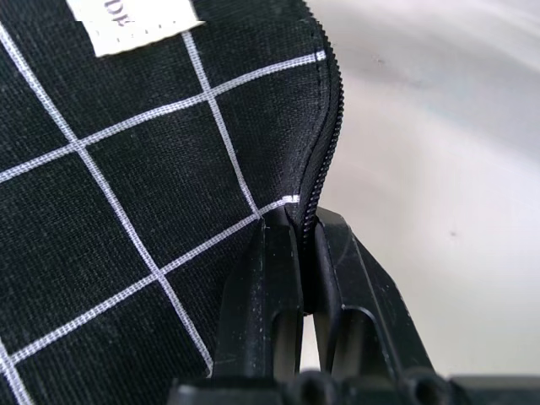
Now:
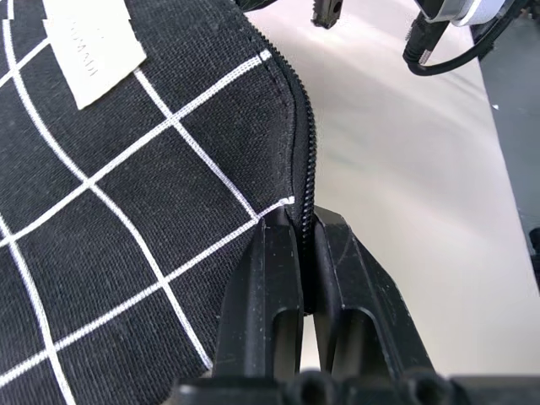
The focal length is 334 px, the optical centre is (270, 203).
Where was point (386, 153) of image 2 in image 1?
[490, 106]
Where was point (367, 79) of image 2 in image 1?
[468, 28]
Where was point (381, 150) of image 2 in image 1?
[484, 103]
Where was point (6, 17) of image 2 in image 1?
out of view
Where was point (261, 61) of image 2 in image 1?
moved
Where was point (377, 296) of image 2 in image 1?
on the gripper
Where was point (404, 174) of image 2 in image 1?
[511, 130]
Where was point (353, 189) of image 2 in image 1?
[451, 141]
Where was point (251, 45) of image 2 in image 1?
moved
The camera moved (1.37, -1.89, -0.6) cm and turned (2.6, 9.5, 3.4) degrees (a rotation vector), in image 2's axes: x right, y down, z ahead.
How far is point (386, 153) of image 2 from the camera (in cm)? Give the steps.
Match in image 1: (490, 106)
Lens distortion: small
With the camera's turn undone = (490, 106) rotated by (-2.6, -9.5, -3.4) degrees = (411, 120)
Shift in y = 120 - 153 = -33 px
Pixels from centre = 120 - 203 = -83 px
Depth = (focal length * move down - pixels from centre * move ahead) / shift = (334 * (-1.89) - (-83) * (-0.6)) / (-33) = (-631.26 - 49.8) / (-33) = -681.06 / (-33) = 20.6 cm
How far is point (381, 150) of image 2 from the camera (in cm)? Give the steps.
Match in image 1: (484, 103)
Lens distortion: small
With the camera's turn undone = (484, 103) rotated by (-2.6, -9.5, -3.4) degrees = (406, 117)
Shift in y = 117 - 150 = -33 px
Pixels from centre = 117 - 203 = -86 px
Depth = (focal length * move down - pixels from centre * move ahead) / shift = (334 * (-1.89) - (-86) * (-0.6)) / (-33) = (-631.26 - 51.6) / (-33) = -682.86 / (-33) = 20.7 cm
